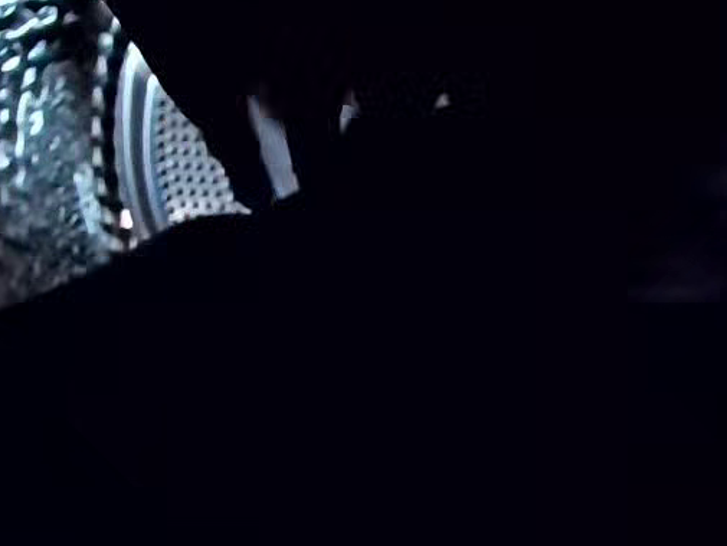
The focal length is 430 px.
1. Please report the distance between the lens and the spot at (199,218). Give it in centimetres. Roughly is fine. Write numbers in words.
Seven centimetres
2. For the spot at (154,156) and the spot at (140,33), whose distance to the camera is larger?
The spot at (154,156)
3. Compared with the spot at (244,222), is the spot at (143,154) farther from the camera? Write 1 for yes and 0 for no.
1
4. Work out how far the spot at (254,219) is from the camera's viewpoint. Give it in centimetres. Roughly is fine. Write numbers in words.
Six centimetres
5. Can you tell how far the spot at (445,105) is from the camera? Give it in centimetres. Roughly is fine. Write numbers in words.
Nine centimetres
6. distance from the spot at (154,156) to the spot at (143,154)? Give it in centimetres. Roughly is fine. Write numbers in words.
One centimetre
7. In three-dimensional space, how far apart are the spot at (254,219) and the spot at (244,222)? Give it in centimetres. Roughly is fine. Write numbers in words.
One centimetre
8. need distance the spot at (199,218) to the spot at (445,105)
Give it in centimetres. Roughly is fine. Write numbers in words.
Five centimetres
